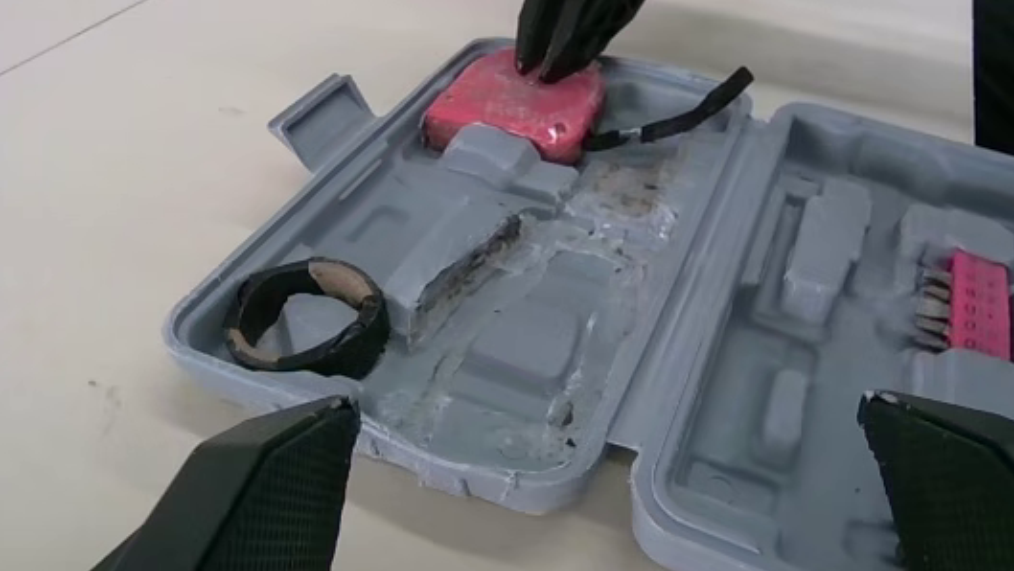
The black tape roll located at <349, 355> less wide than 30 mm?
no
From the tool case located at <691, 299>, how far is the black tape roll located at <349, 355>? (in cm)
Around 9.6 cm, point to point.
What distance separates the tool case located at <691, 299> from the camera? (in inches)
About 8.5 in.
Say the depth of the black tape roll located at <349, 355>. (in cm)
20.3 cm, roughly.
